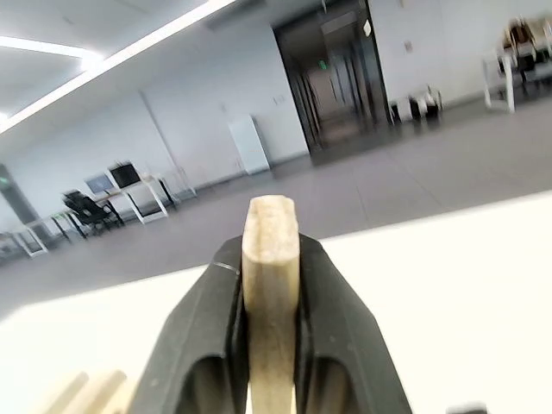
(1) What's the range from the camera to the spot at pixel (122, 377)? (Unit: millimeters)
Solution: 305 millimeters.
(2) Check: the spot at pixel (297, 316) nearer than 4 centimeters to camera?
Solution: No.
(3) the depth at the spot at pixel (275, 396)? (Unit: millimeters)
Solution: 74 millimeters.
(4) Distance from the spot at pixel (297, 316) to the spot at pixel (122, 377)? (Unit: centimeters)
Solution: 34.1 centimeters.
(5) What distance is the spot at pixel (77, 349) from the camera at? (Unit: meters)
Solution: 0.411 meters.
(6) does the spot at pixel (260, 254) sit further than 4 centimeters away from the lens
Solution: Yes.
